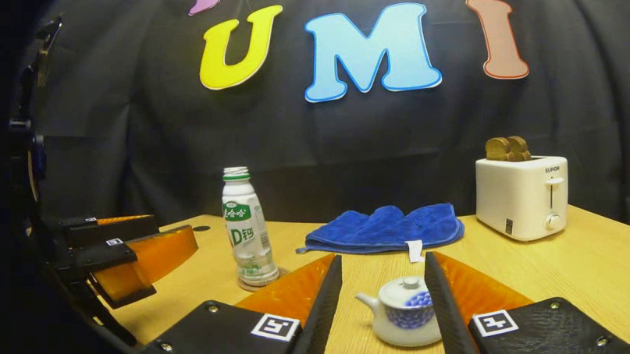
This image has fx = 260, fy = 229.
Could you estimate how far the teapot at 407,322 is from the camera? The teapot at 407,322 sits about 0.152 m away.
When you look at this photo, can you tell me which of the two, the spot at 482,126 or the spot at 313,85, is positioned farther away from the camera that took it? The spot at 313,85.
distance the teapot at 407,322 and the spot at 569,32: 0.809 m
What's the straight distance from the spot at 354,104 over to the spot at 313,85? Estimated: 0.117 m.
